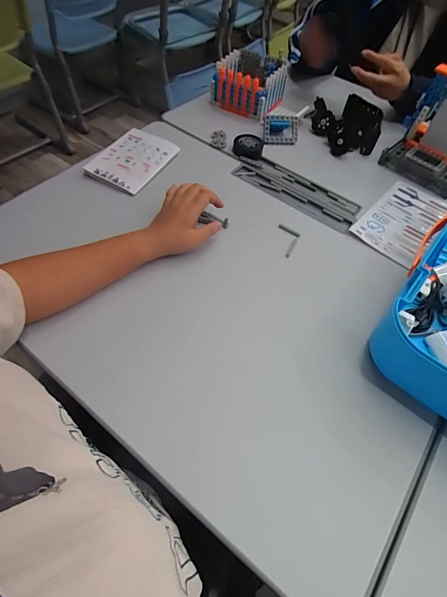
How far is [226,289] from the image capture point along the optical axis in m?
0.51

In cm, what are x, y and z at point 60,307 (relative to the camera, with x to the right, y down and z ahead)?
(-21.4, 1.1, 45.1)

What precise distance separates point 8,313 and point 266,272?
336mm

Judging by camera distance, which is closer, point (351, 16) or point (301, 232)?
point (301, 232)

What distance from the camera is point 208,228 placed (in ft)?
1.68

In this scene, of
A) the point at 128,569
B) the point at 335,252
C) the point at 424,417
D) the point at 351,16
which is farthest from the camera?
the point at 351,16

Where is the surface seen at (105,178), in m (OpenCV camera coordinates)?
(-0.205, -0.208, 0.596)

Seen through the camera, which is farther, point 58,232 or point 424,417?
point 58,232

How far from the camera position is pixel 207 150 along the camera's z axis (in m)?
0.68

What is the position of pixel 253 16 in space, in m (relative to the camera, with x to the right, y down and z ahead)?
(0.156, -1.453, 1.773)

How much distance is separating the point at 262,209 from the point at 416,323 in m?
0.30

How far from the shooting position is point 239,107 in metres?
0.74

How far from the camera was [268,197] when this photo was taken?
0.62 m

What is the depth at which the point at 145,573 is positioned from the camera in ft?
0.73

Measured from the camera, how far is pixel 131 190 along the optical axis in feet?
1.93

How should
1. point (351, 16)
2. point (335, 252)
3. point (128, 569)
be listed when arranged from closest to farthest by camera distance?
point (128, 569) → point (335, 252) → point (351, 16)

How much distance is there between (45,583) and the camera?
17.6 centimetres

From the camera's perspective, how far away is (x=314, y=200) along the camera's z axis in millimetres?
618

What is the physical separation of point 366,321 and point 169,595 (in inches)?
14.62

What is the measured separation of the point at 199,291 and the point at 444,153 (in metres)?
0.54

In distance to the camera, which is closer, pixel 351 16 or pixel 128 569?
pixel 128 569

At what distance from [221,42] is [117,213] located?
1489 millimetres

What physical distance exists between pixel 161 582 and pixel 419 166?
2.384 feet
